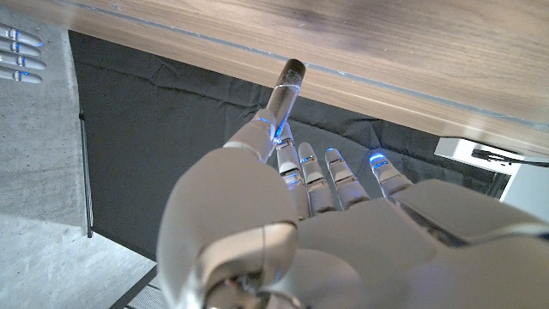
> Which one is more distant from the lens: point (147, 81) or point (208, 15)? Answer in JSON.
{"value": "point (147, 81)"}
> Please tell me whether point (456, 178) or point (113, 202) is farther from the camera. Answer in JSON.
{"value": "point (113, 202)"}
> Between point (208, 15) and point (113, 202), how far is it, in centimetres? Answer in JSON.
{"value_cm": 102}
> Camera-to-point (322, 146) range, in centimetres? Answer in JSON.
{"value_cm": 64}
